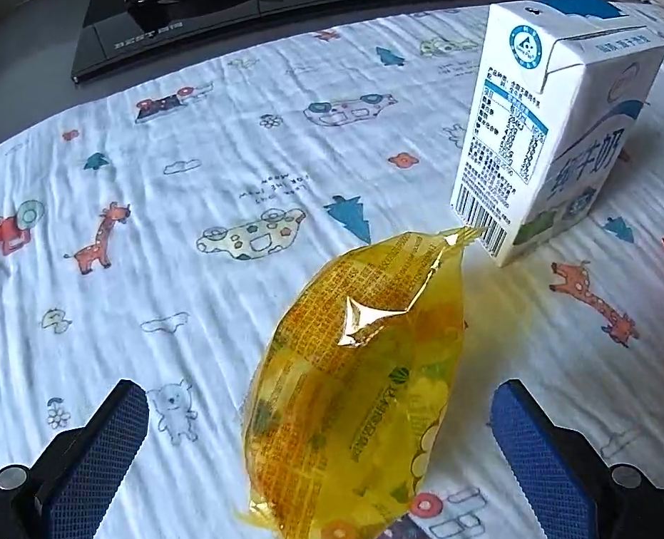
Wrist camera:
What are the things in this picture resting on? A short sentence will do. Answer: They are resting on a white cloth printed with little cars, trees and animals.
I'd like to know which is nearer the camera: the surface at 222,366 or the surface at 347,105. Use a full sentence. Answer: Between the surface at 222,366 and the surface at 347,105, the one closer to the camera is the surface at 222,366.
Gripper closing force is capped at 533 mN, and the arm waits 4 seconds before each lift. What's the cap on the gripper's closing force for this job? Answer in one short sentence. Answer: The closing force is capped at 533 mN.
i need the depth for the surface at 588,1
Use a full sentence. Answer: From the viewpoint of this photo, the surface at 588,1 is 12.2 centimetres away.
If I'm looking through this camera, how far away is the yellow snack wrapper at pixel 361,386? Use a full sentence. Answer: Relative to the camera, the yellow snack wrapper at pixel 361,386 sits at a depth of 11.8 centimetres.
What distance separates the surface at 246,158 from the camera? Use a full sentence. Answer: Seen from the camera, the surface at 246,158 lies at a depth of 23.1 centimetres.
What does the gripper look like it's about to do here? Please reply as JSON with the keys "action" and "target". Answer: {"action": "grasp", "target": "shiny see-through package between the fingers"}
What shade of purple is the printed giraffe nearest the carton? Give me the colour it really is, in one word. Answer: Orange
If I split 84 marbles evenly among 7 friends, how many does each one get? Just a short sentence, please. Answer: Each friend gets 12 marbles.
